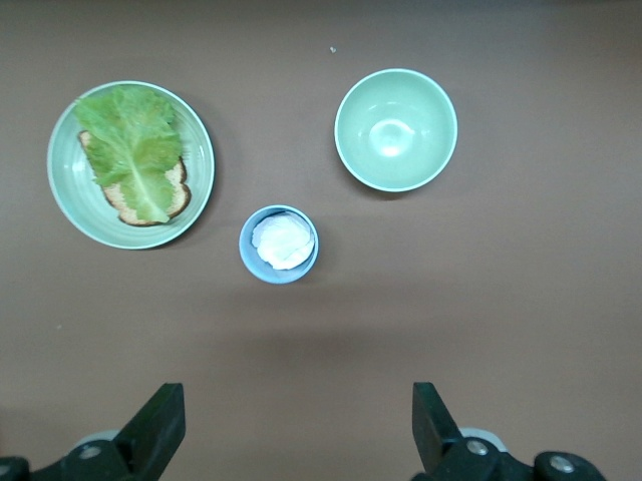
### Measuring sideways from the plate at (81, 200), which edge of the frame, left or right, could a ruler reach only in the longest distance?
Right.

### In which direction, left or right, would the plate at (81, 200) travel across the frame if it were taken away from the middle?
Left.

